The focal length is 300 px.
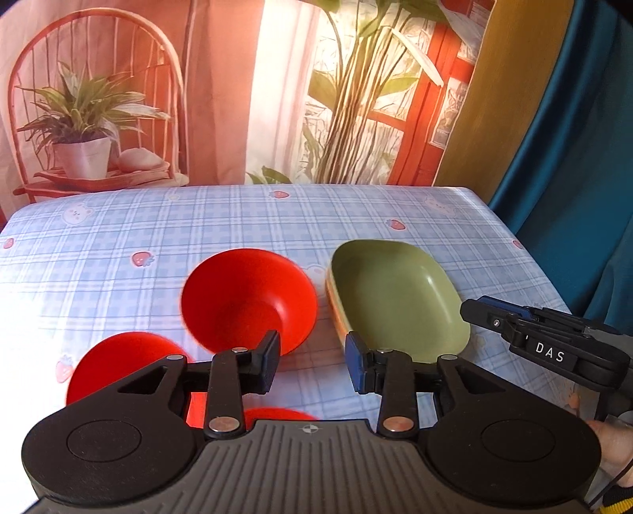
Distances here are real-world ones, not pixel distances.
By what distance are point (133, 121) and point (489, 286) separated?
632 millimetres

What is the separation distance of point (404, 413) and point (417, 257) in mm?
287

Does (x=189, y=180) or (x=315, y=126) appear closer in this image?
(x=315, y=126)

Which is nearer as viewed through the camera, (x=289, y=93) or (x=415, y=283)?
(x=415, y=283)

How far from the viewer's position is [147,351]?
7.87 inches

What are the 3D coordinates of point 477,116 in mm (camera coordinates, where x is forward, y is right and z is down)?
(562, 398, -353)

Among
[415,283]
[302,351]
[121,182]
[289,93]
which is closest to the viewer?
[302,351]

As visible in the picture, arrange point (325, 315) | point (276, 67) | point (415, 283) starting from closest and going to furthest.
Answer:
point (325, 315) → point (415, 283) → point (276, 67)

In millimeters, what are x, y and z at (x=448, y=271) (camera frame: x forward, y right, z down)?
(383, 191, 11)

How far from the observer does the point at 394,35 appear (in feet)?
1.185

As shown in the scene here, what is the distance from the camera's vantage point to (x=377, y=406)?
0.794 ft

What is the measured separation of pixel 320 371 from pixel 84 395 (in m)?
0.207

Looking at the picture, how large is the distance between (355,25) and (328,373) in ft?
1.600

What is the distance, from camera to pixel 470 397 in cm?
6.4

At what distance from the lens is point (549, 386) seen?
0.268m

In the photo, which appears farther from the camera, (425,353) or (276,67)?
(276,67)

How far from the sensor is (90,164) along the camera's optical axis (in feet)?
1.404

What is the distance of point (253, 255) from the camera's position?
281 millimetres

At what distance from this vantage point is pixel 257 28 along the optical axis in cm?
33.8

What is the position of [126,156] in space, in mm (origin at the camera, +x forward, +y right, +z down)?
(448, -343, -200)

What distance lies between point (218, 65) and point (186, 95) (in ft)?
0.244

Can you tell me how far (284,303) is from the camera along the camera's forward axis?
11.18 inches

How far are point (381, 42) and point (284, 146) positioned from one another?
25.7 cm
